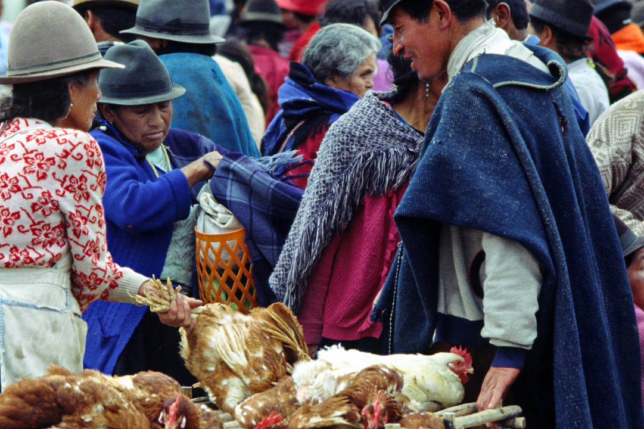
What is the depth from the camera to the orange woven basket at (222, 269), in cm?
729.3
